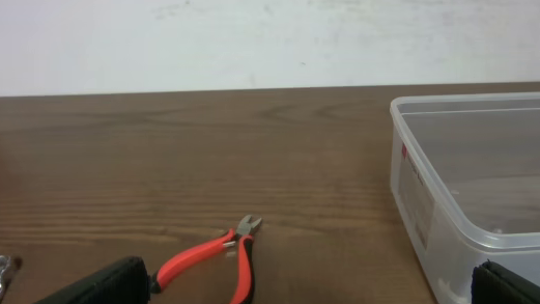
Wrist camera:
Question: quick check: the pliers left or right of the tool tip
Answer: left

Question: Tell me whether the jaws would still fall short of the container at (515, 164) once pushed 5 in along their axis.
Answer: Yes.

Question: Robot, how far forward along the approach axis is the pliers from your fingertips (inches)? Roughly is fine. Number only.
Answer: 6

